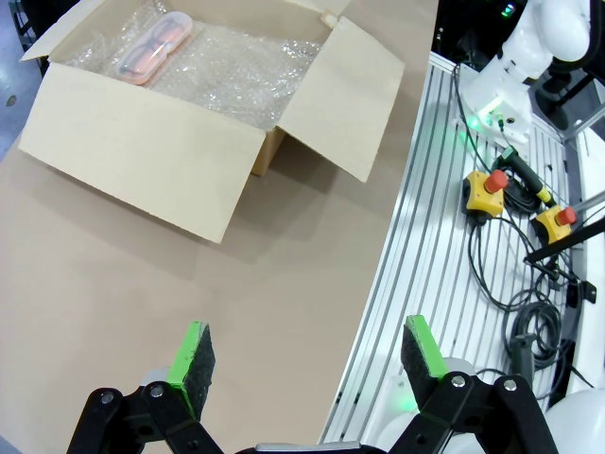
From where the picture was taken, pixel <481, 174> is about 0.633 metres away.
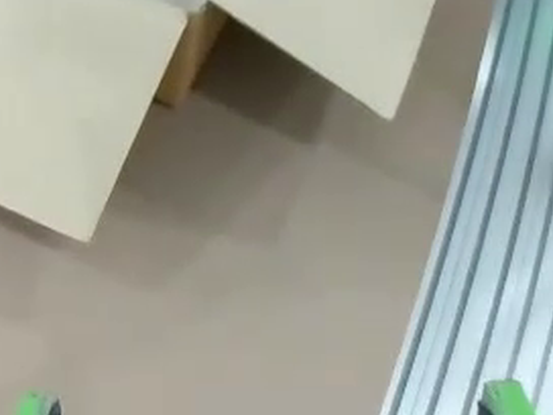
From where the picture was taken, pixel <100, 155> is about 0.365 metres away.
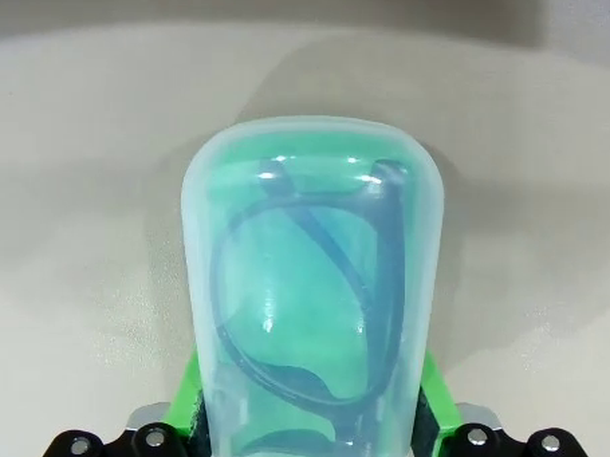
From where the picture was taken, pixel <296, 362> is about 0.111 metres away.
